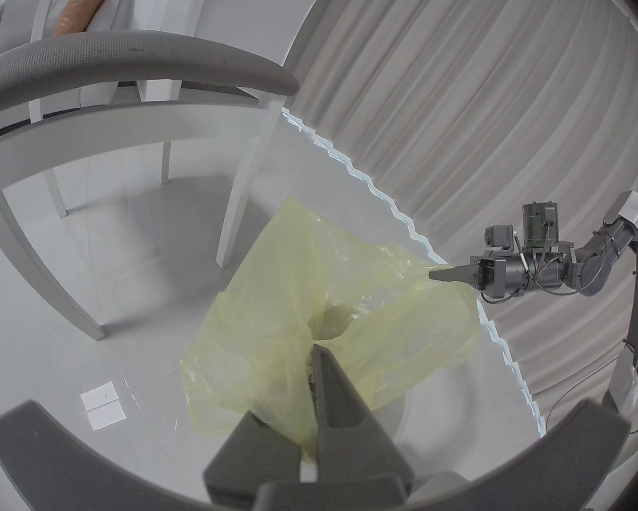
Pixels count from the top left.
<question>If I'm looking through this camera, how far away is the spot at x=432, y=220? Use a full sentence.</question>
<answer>The spot at x=432, y=220 appears at a camera distance of 47.2 in.</answer>
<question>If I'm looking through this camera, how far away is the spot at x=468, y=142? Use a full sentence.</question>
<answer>The spot at x=468, y=142 appears at a camera distance of 35.8 in.</answer>
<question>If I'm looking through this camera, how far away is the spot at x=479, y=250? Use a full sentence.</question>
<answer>The spot at x=479, y=250 appears at a camera distance of 42.5 in.</answer>
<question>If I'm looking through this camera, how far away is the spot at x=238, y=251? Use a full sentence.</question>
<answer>The spot at x=238, y=251 appears at a camera distance of 21.4 in.</answer>
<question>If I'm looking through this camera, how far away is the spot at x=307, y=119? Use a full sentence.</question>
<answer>The spot at x=307, y=119 appears at a camera distance of 58.6 in.</answer>
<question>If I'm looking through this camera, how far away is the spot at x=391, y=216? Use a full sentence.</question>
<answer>The spot at x=391, y=216 appears at a camera distance of 49.6 in.</answer>
